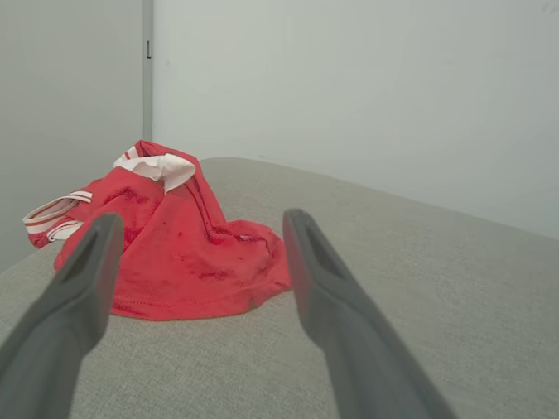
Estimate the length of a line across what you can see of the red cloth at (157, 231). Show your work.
Physical size ≈ 16.2 cm
Edge pixels: (108, 173), (230, 315)
Size in the image = √((230 − 108)² + (315 − 173)²) = 187 px
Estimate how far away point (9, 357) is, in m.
0.066
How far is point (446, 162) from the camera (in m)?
0.668
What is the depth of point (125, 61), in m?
0.801
